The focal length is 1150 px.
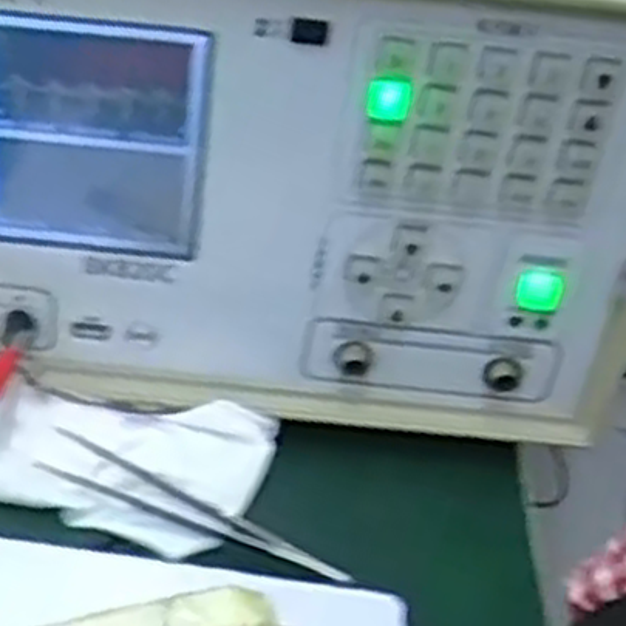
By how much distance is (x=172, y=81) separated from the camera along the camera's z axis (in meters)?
0.398

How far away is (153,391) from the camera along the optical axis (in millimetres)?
462

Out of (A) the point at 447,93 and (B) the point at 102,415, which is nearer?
(A) the point at 447,93

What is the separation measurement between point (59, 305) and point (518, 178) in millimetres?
180

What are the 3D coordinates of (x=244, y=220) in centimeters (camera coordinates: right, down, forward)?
(-3.0, -4.1, 50.8)

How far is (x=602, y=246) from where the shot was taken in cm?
43.1

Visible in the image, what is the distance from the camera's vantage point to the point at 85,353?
0.459m

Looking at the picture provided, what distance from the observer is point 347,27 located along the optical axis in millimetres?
388

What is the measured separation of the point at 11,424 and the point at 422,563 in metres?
0.178

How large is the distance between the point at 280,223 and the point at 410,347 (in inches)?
3.55

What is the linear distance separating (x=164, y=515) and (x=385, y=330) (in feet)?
0.365

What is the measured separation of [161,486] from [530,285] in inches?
6.16

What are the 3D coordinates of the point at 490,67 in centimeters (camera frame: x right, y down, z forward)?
(5.9, -8.2, 39.5)

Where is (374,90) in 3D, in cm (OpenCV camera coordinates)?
(2.1, -7.5, 39.5)

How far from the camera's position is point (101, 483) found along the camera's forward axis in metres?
0.427

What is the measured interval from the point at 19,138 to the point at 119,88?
4.3 centimetres

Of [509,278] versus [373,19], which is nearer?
[373,19]

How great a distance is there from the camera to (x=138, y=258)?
0.436m

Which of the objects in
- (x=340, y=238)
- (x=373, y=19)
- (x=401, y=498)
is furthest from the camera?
(x=401, y=498)

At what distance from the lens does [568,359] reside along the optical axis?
1.501ft

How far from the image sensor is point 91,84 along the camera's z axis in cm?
39.8

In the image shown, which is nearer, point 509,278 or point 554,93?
point 554,93

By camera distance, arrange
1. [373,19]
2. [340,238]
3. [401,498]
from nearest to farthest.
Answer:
[373,19], [340,238], [401,498]
